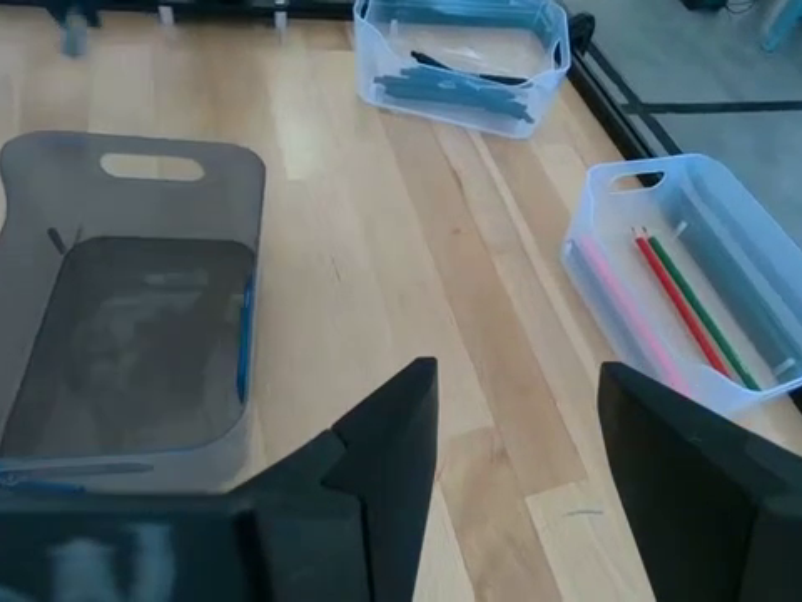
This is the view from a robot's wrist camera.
Along the gripper's pointing direction, the green stick lies ahead of the fingertips by 361 mm.
The left-right offset of the grey bin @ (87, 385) with respect to the end effector is 223 mm left.
The camera sees the grey bin at a depth of 307 mm.
The side-to-side move that centers the gripper on the green stick is 158 mm right.
